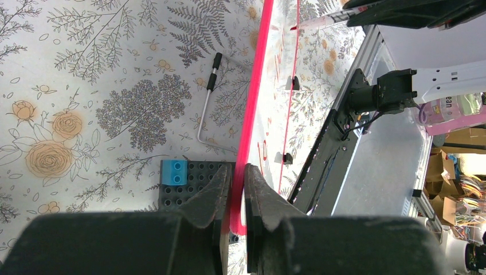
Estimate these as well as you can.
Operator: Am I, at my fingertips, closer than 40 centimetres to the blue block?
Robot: Yes
